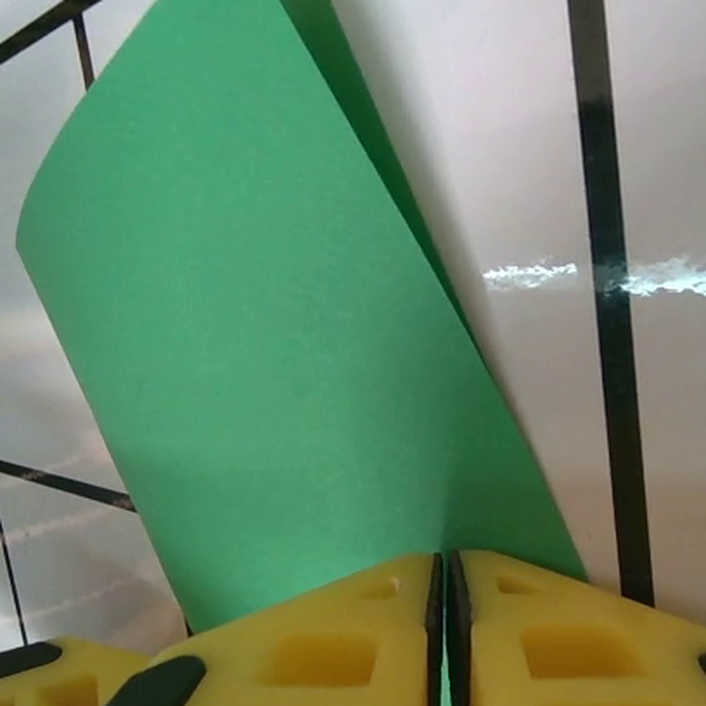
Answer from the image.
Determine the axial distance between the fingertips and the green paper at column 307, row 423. 0.7 inches
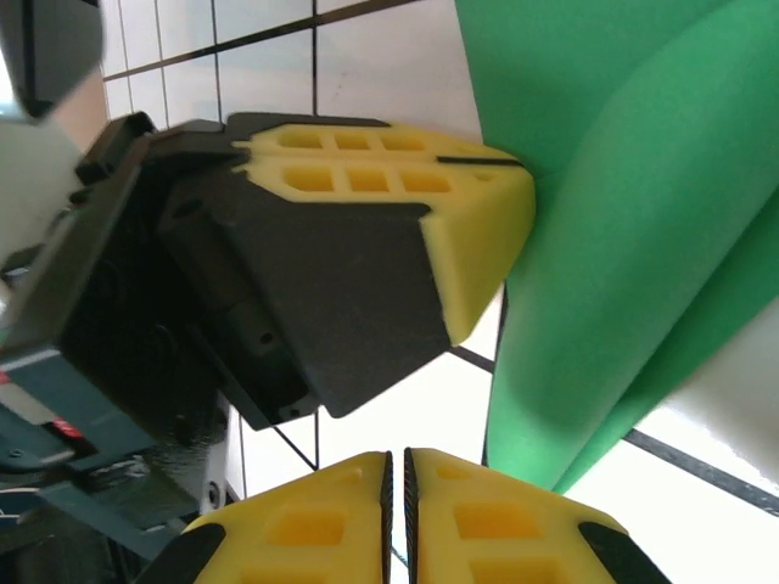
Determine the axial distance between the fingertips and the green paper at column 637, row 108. 1.2 inches
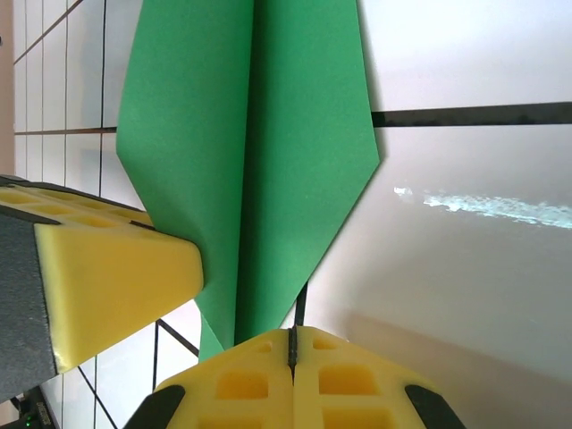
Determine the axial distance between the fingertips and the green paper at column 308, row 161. 1.3 inches
